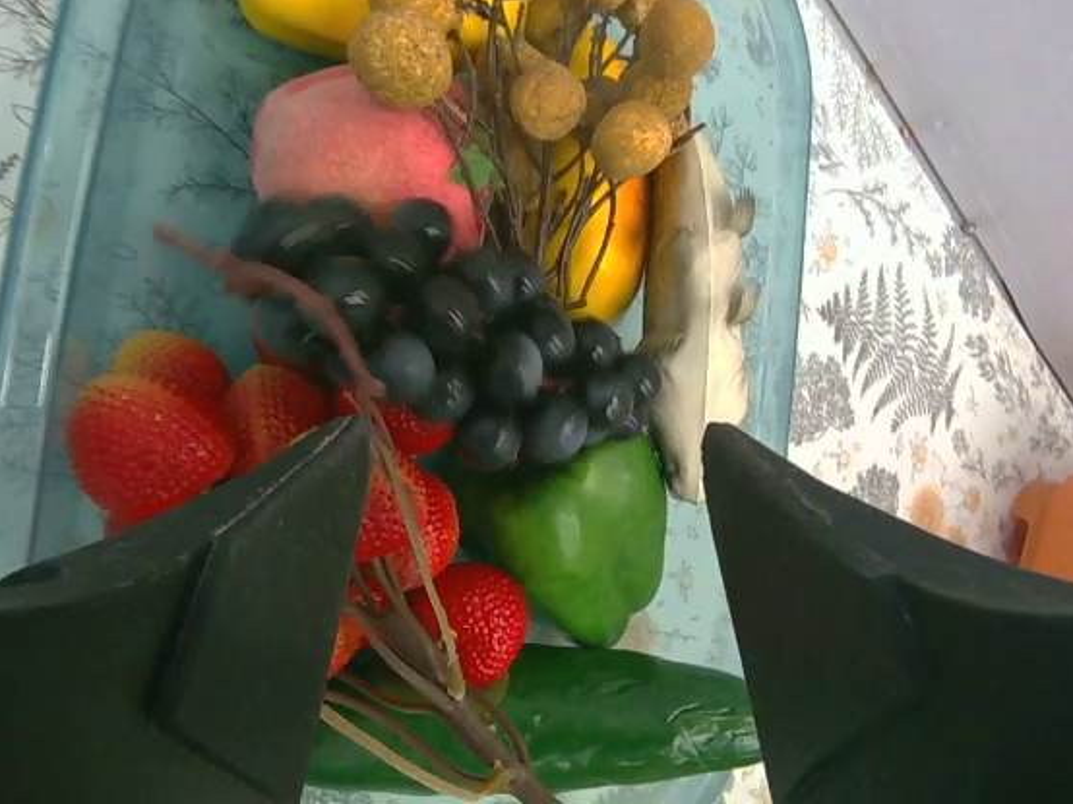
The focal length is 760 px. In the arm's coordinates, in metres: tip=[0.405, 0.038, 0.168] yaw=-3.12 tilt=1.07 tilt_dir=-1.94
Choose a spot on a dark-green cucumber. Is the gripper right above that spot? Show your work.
Dark-green cucumber: pixel (605, 717)
Spot straight below the gripper: (410, 428)
Offset right in the image: about 0.080 m
Offset up in the image: about -0.098 m
Image right, in the arm's axes = (cos(yaw), sin(yaw)) = (cos(-3.12), sin(-3.12)) = (-1.000, -0.022)
Image up, in the arm's axes = (-sin(yaw), cos(yaw)) = (0.022, -1.000)
Move = offset right * image right + offset up * image up = 0.080 * (-1.000, -0.022) + (-0.098) * (0.022, -1.000) = (-0.082, 0.096) m
Target = tip + move = (0.405, 0.038) + (-0.082, 0.096) = (0.323, 0.134) m
Distance to move = sqrt((-0.082)^2 + 0.096^2) = 0.126 m
Lined up (within 0.02 m)? 0.126 >= 0.02, so no
